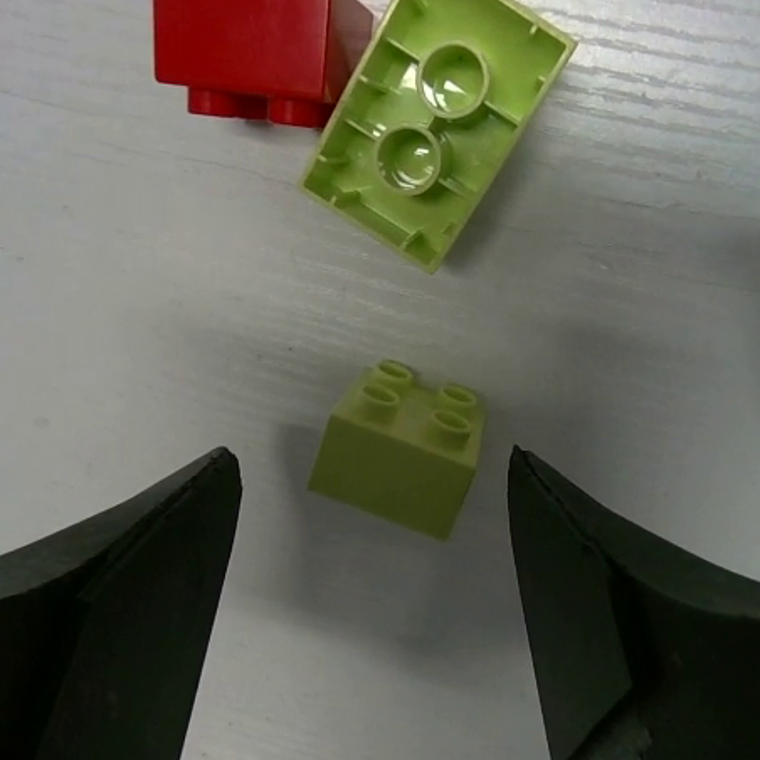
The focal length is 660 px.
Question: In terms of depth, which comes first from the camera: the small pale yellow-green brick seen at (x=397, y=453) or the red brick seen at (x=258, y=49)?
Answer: The red brick

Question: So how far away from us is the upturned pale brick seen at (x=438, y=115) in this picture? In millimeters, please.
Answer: Approximately 117 millimeters

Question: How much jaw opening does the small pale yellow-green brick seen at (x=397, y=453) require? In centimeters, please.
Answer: Approximately 3.1 centimeters

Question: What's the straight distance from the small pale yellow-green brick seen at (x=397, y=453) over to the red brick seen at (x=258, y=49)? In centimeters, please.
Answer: Approximately 7.7 centimeters

